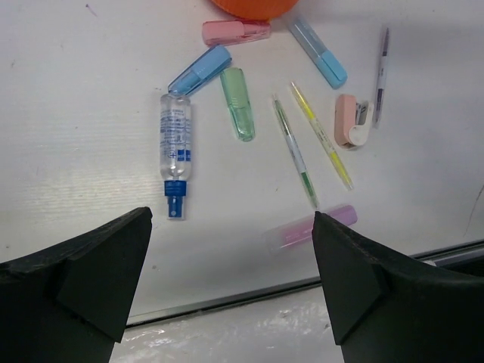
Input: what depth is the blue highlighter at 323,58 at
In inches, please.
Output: The depth is 14.4 in.
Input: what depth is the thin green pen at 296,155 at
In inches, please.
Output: The depth is 14.1 in.
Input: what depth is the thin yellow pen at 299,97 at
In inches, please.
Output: The depth is 14.5 in.
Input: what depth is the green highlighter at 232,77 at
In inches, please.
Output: The depth is 13.3 in.
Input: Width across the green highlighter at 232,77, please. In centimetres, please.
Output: I'd estimate 2.5 cm.
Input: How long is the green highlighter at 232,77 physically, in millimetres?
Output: Looks like 85 mm.
